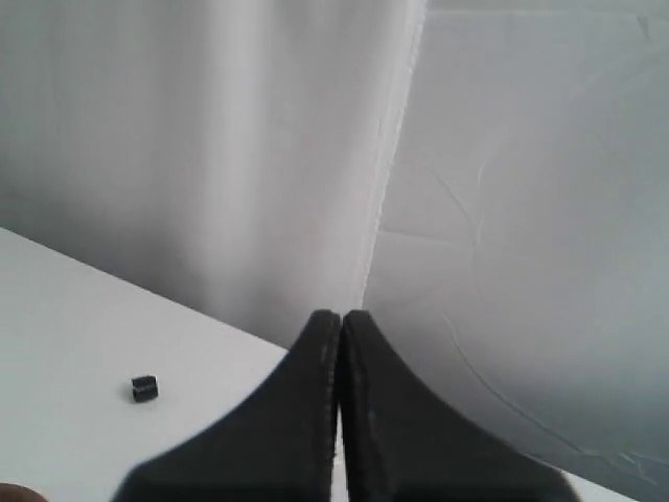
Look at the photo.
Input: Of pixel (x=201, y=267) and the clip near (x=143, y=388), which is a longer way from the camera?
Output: Pixel (x=201, y=267)
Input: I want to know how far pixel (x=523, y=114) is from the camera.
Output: 52.2 centimetres
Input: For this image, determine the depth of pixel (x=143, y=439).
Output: 47.6 centimetres
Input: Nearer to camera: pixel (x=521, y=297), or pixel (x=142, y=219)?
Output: Pixel (x=521, y=297)
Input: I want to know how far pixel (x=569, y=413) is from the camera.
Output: 59.3 centimetres
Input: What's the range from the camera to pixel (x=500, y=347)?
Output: 60.8 centimetres
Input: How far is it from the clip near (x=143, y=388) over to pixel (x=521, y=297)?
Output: 41.2 centimetres
